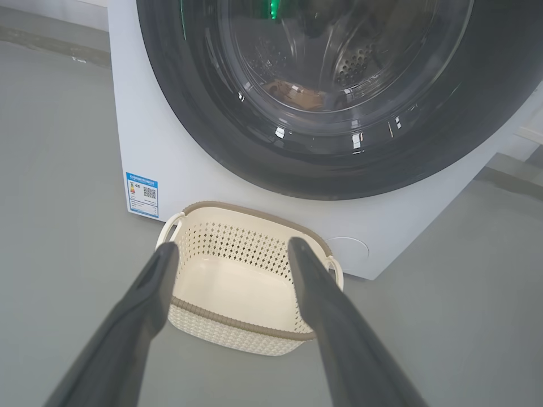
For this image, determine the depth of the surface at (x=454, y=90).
34.6 centimetres
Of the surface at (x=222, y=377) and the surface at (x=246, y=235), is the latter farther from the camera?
yep
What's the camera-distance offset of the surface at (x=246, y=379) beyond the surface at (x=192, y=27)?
10.6 centimetres
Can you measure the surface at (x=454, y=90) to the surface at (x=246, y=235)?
38.9 centimetres
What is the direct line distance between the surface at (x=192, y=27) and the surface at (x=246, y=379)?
50.4 centimetres
